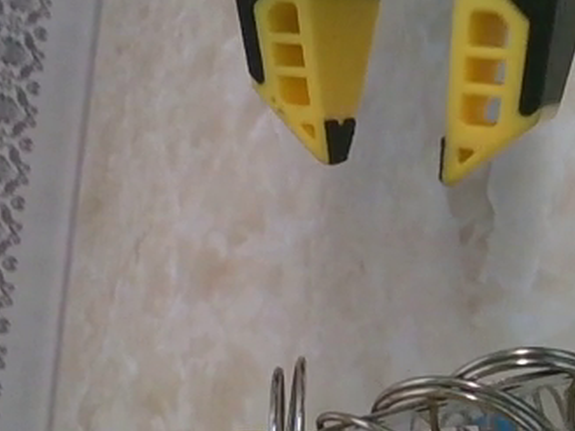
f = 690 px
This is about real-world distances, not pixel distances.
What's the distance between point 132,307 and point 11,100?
The distance from point 132,307 to point 11,100 is 0.260 m.
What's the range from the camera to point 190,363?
The distance between the camera and point 190,363 comes out to 0.504 m.
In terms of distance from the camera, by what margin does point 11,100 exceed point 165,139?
The additional distance from the camera to point 11,100, beyond point 165,139, is 0.096 m.
